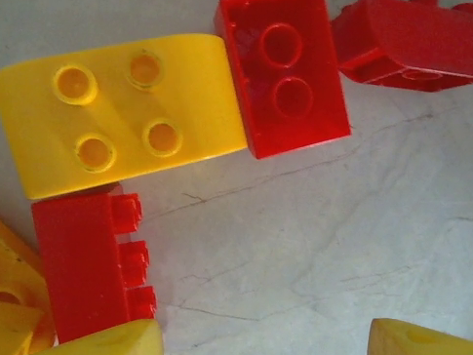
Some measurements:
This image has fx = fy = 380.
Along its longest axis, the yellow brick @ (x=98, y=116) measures 58 mm.
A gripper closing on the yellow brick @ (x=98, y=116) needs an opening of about 30 mm.
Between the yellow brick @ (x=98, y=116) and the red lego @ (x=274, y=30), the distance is 58 mm.
